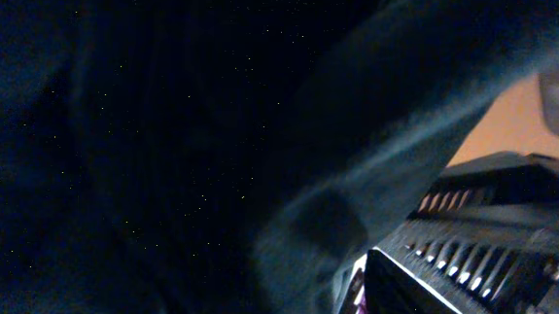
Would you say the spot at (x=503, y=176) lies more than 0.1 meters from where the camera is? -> Yes
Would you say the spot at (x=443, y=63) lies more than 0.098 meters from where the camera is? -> No
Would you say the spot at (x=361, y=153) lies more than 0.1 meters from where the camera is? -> No
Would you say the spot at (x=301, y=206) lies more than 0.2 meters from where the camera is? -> No
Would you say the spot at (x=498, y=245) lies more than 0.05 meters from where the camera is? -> Yes
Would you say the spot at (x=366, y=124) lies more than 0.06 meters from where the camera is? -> Yes
